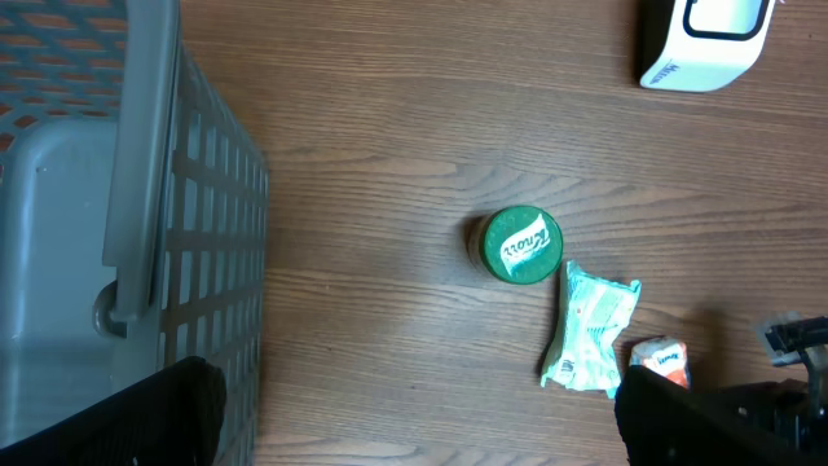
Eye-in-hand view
> To separate the green-lidded jar from the gripper, is it good advice to move the green-lidded jar toward the camera image's right? Return JSON.
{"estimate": "yes"}
> Sorting the image centre and the grey basket located at (133, 170) by x descending, which comes first, the object or the centre? Return JSON.
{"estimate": "the centre"}
